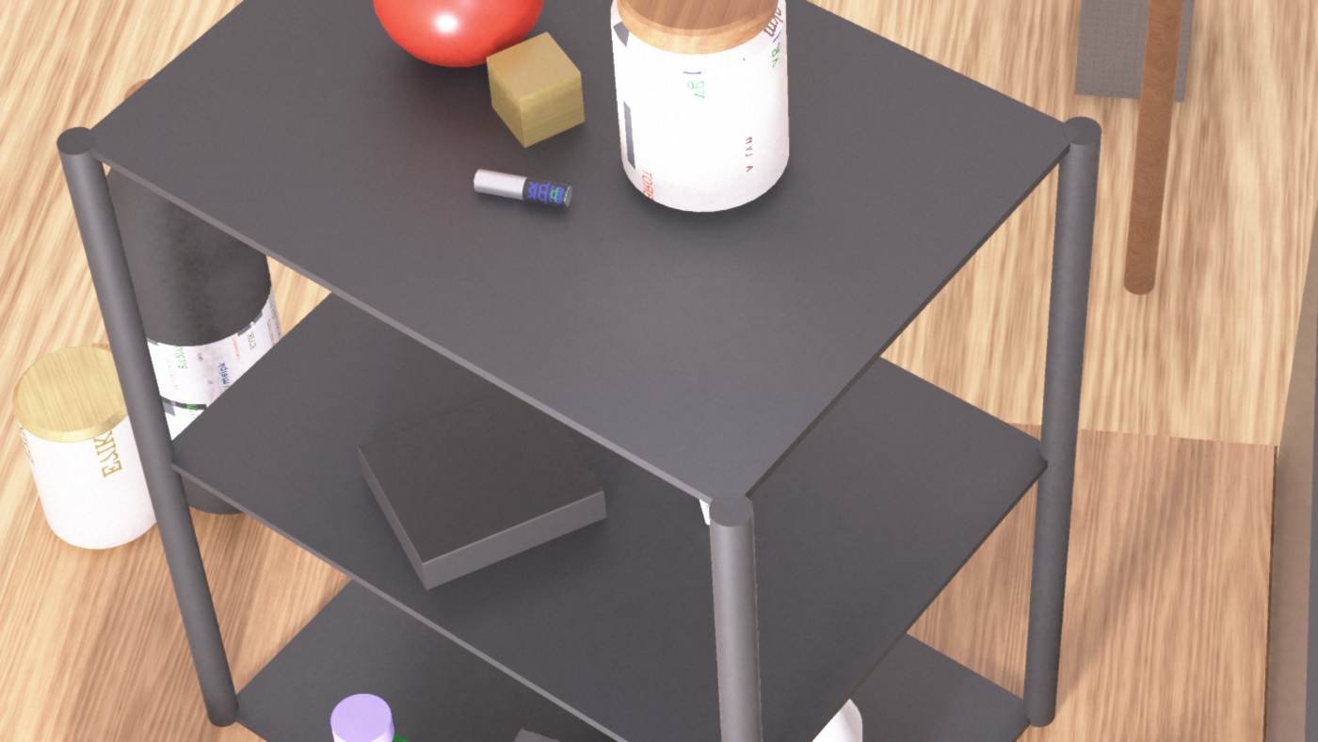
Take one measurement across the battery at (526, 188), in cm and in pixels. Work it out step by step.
Physical size ~ 4.6 cm
Endpoints: (473, 179), (571, 196)
Size in pixels = sqrt((571 - 473)**2 + (196 - 179)**2) = 99 px
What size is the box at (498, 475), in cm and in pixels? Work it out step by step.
Physical size ~ 10.3 cm
Endpoints: (388, 520), (574, 445)
Size in pixels = sqrt((574 - 388)**2 + (520 - 445)**2) = 201 px
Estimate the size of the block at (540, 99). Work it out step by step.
Physical size ~ 4.5 cm
Endpoints: (517, 44), (555, 134)
Size in pixels = sqrt((555 - 517)**2 + (134 - 44)**2) = 98 px
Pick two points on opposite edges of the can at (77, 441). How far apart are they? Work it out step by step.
Physical size ~ 12.5 cm
Endpoints: (54, 351), (106, 548)
Size in pixels = sqrt((106 - 54)**2 + (548 - 351)**2) = 204 px
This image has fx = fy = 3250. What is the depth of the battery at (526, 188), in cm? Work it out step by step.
Depth = focal length * physical size / size in pixels = 3250 * 4.6 / 99 = 151.0 cm
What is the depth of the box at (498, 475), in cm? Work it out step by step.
Depth = focal length * physical size / size in pixels = 3250 * 10.3 / 201 = 166.5 cm
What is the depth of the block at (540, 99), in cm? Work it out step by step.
Depth = focal length * physical size / size in pixels = 3250 * 4.5 / 98 = 149.2 cm
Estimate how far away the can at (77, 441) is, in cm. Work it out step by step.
Depth = focal length * physical size / size in pixels = 3250 * 12.5 / 204 = 199.1 cm
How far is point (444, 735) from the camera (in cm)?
185.4
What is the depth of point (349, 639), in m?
1.901
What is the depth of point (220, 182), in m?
1.501
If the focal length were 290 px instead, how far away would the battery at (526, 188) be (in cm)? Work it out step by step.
Depth = focal length * physical size / size in pixels = 290 * 4.6 / 99 = 13.5 cm
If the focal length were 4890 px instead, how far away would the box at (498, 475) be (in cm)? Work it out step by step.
Depth = focal length * physical size / size in pixels = 4890 * 10.3 / 201 = 250.6 cm
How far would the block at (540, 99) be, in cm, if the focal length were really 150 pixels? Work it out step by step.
Depth = focal length * physical size / size in pixels = 150 * 4.5 / 98 = 6.9 cm
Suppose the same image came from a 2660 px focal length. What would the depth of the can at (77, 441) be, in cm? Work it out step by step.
Depth = focal length * physical size / size in pixels = 2660 * 12.5 / 204 = 163.0 cm
